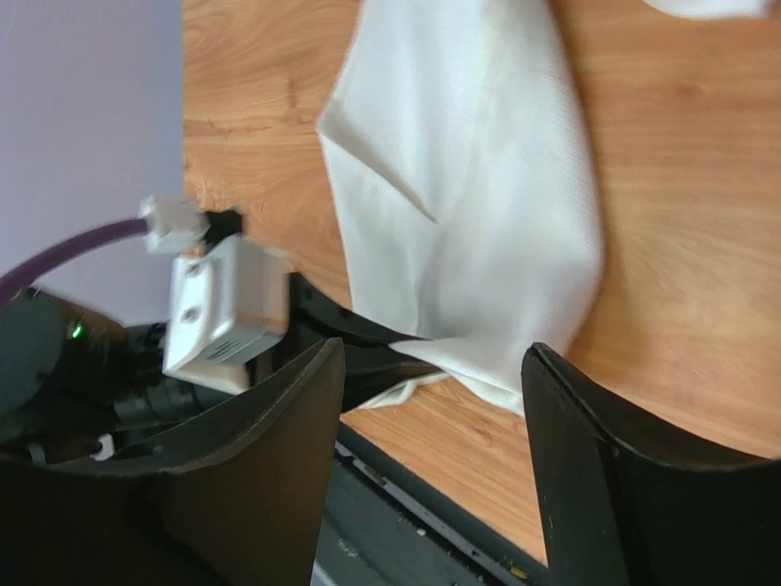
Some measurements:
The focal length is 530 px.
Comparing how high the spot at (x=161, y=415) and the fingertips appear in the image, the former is lower.
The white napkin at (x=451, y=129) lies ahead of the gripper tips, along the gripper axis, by 21.2cm.
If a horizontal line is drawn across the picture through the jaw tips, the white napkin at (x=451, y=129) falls above it.
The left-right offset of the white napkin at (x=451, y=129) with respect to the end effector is 1.2cm to the right.
